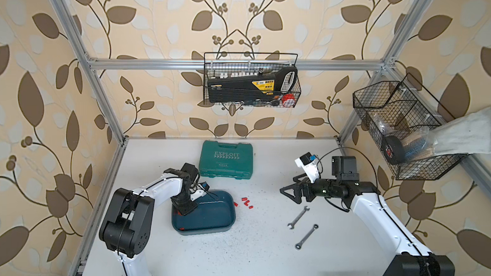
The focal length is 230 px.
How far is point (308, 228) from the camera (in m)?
0.925
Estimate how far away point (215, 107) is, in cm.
112.0
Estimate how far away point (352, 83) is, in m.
1.015
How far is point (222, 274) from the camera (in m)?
0.818
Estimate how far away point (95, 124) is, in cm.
104.4
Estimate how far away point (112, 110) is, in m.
1.131
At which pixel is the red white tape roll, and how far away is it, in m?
(288, 100), 0.875 m
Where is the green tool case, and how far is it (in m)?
(217, 160), 1.081 m
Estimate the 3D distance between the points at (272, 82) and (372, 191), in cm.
47.9
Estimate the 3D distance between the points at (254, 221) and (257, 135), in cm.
50.0
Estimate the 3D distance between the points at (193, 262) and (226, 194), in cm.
28.1
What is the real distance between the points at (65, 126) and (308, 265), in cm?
101.2
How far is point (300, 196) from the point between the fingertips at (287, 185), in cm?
10.5
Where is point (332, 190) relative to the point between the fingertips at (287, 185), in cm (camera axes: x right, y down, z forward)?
9.4, 0.3, -13.4
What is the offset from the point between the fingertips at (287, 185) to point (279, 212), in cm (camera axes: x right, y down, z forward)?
1.2, 12.9, 14.5
